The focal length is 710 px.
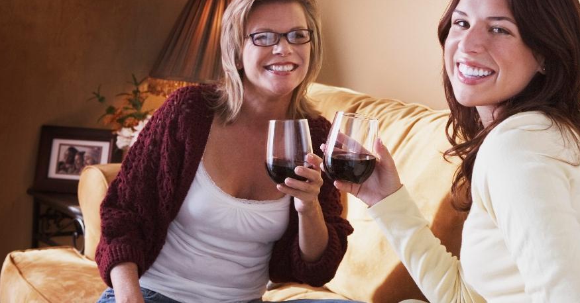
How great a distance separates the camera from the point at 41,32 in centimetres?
283

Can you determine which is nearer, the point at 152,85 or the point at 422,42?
the point at 422,42

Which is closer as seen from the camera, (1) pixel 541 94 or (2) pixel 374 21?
(1) pixel 541 94

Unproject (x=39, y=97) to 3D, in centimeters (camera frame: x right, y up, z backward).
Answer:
(-99, 21, -286)

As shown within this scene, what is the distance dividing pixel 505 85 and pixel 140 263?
2.84ft

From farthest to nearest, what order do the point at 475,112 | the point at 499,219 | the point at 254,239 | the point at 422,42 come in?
the point at 422,42
the point at 254,239
the point at 475,112
the point at 499,219

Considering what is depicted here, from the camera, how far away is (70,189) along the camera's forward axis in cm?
285

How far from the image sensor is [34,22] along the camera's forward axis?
280cm

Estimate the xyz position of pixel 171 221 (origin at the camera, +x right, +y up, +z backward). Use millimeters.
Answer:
(-273, -163, -1660)

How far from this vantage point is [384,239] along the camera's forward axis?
185 centimetres

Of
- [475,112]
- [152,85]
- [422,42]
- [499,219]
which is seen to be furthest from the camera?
[152,85]

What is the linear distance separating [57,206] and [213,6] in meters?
1.00

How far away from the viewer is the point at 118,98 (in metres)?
3.14

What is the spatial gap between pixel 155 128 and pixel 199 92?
145 millimetres

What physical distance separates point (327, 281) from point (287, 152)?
55 centimetres

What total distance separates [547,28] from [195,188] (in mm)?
893

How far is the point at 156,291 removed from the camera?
63.0 inches

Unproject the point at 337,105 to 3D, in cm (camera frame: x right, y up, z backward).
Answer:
(15, 14, -224)

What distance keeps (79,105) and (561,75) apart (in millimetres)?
2345

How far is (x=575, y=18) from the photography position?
103 cm

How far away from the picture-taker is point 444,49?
1182mm

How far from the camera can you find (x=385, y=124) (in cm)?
207
